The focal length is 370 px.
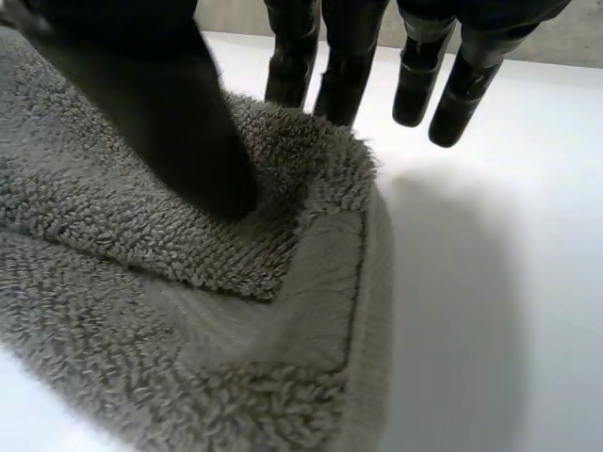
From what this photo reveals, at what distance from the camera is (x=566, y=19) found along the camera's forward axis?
1.603 feet

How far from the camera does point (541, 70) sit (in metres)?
0.473

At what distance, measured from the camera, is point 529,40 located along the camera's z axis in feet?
1.711

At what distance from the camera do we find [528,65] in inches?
19.53

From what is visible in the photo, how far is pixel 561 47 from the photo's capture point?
505mm
